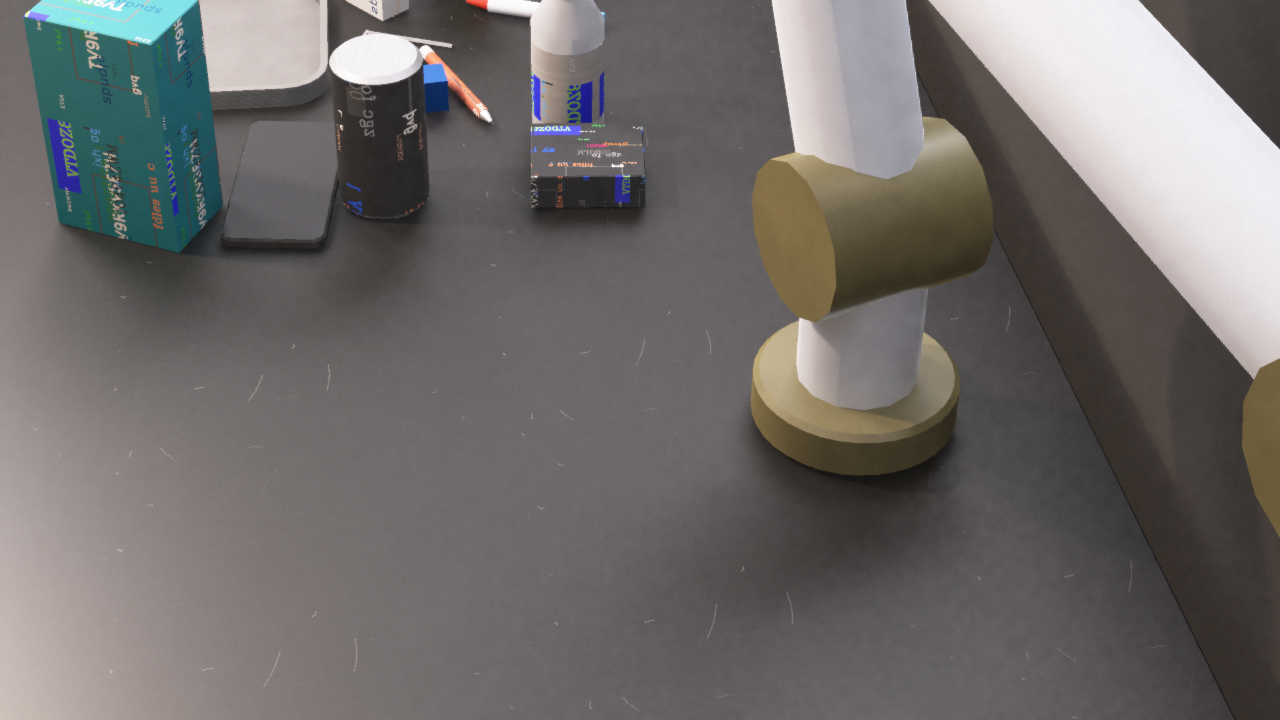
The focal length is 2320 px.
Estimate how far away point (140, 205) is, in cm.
164.4
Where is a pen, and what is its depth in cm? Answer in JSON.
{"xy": [458, 86], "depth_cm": 182.2}
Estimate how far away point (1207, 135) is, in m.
1.083
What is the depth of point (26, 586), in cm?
139.2
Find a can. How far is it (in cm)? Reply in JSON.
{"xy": [380, 126], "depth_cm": 164.0}
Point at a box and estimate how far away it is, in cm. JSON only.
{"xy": [127, 116], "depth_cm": 159.7}
